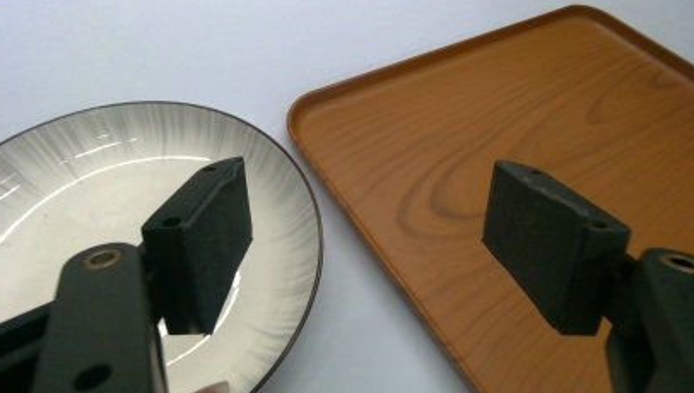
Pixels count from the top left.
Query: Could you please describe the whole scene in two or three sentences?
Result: A round, pale plate with a dark rim and grey streaks sits on the left, beside a brown wood-grain tray with rounded corners on the right. Both rest on a plain whitish surface. The black jaws of a gripper reach in from the lower left and lower right.
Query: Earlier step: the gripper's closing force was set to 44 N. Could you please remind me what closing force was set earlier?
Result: 44 N
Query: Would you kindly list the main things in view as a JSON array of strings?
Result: ["plate", "tray", "white surface", "gripper jaws"]
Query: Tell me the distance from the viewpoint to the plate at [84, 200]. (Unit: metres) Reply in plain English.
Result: The camera depth at the plate at [84, 200] is 0.203 m.
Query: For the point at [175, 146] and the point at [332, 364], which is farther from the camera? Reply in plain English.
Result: Checking the point at [175, 146] against the point at [332, 364], the farther from the camera turns out to be the point at [175, 146].
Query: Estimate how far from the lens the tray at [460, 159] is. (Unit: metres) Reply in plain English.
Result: The tray at [460, 159] appears at a camera distance of 0.261 m.
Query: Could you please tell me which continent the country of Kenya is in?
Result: Kenya is in Africa.
